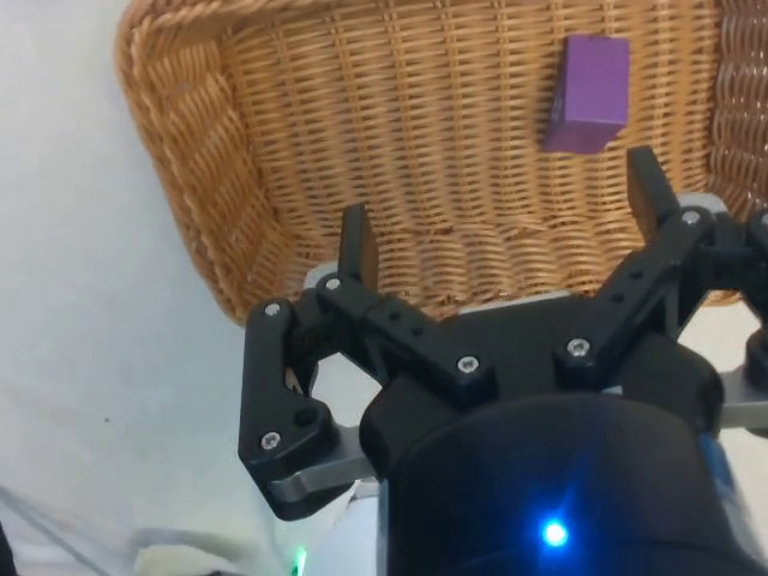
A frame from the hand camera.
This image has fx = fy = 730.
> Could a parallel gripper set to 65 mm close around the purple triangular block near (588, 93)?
yes
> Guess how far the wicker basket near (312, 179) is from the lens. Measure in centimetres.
approximately 40.0 cm
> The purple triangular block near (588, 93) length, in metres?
approximately 0.059 m
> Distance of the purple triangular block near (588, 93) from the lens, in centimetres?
approximately 34.1 cm
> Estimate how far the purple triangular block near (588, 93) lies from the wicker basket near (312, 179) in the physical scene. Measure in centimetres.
approximately 15.0 cm
